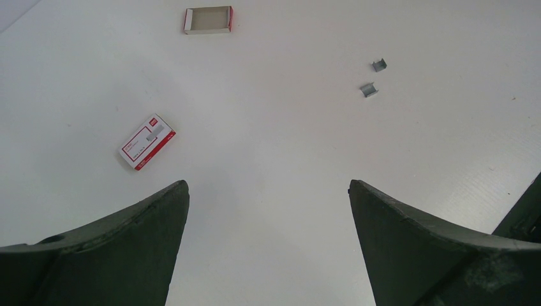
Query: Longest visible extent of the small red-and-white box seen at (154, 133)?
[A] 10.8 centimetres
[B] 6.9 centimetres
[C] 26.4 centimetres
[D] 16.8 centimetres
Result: B
